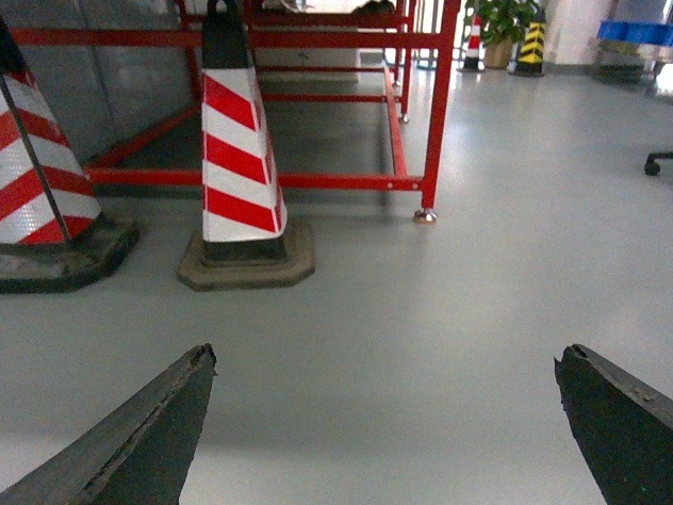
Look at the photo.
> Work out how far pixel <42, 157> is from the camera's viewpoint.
103.3 centimeters
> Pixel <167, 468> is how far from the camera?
8.1 centimeters
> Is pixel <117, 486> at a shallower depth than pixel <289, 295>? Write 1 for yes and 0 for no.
1
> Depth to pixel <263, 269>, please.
112.4 centimeters
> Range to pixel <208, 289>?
109.1 centimeters
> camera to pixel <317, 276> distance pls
114.8 centimeters
